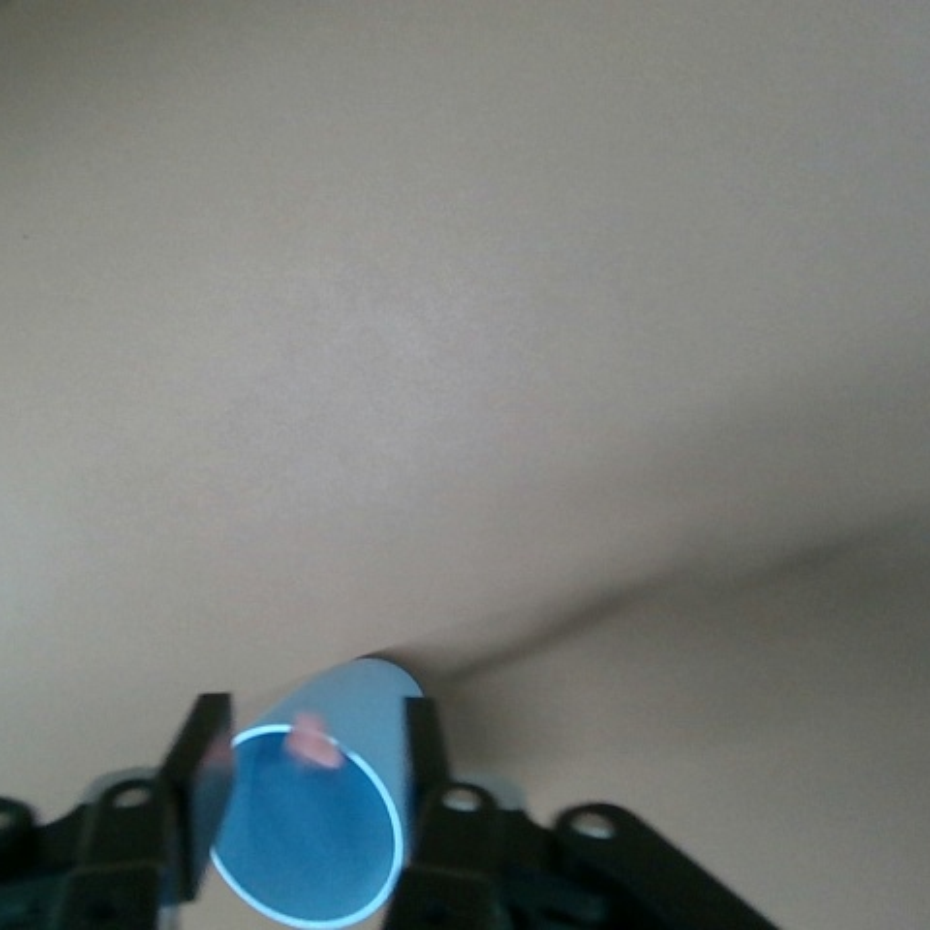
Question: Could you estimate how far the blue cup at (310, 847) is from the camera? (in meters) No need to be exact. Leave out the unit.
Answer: 0.32

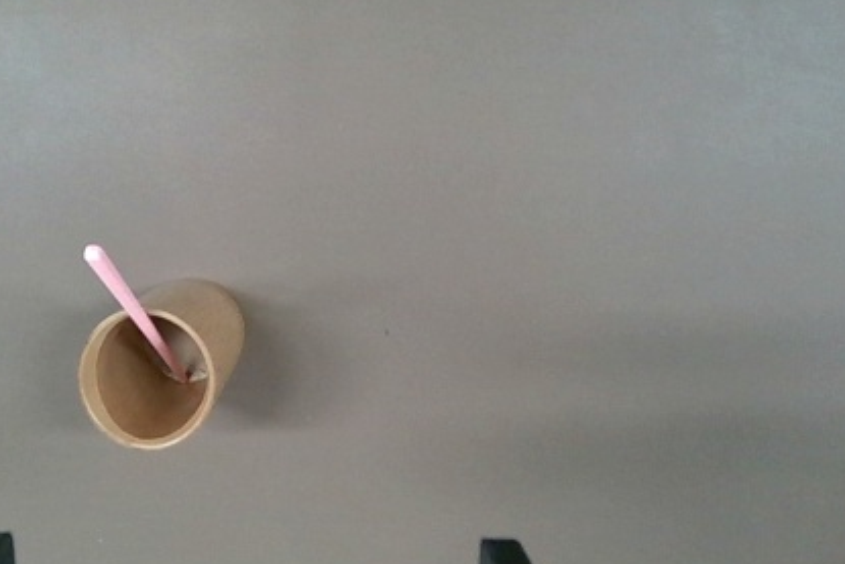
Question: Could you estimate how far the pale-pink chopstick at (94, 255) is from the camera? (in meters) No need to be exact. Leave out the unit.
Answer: 0.37

